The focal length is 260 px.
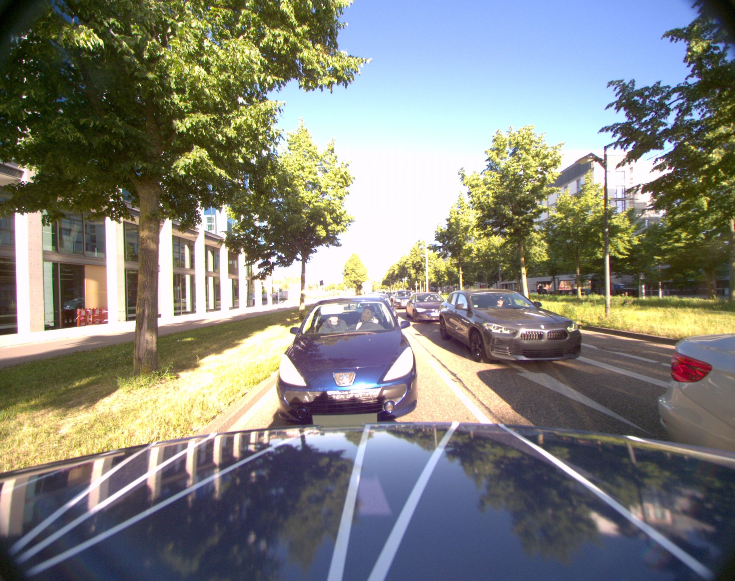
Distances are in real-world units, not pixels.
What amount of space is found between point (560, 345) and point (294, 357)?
177 inches

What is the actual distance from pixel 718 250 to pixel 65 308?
46.3 metres

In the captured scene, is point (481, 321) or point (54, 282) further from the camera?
point (54, 282)

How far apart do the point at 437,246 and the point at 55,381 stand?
25299 millimetres

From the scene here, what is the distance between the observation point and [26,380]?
539cm

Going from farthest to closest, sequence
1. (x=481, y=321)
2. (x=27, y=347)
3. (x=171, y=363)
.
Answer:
1. (x=27, y=347)
2. (x=171, y=363)
3. (x=481, y=321)

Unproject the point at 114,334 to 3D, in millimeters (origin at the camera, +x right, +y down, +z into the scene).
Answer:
(-11322, 1822, 11472)

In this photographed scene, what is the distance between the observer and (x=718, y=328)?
23.5ft

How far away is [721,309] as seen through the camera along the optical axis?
12.9 metres

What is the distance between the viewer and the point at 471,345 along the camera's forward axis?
5670mm

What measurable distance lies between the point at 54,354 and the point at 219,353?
5.37 m

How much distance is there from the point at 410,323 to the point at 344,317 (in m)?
9.15

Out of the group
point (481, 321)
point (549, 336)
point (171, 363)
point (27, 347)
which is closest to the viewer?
point (549, 336)

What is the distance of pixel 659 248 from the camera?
85.5 ft

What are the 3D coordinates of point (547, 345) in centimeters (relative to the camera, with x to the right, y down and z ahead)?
(320, 93, 462)

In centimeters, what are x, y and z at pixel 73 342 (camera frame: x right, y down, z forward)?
(-1107, 182, 966)

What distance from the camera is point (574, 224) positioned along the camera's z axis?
22.6m

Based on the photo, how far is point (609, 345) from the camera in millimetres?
7116

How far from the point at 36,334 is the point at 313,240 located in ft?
41.4

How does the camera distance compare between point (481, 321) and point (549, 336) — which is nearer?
point (549, 336)

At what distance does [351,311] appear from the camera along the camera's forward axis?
437 cm

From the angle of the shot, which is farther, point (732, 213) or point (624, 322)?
point (732, 213)

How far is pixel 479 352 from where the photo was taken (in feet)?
16.9
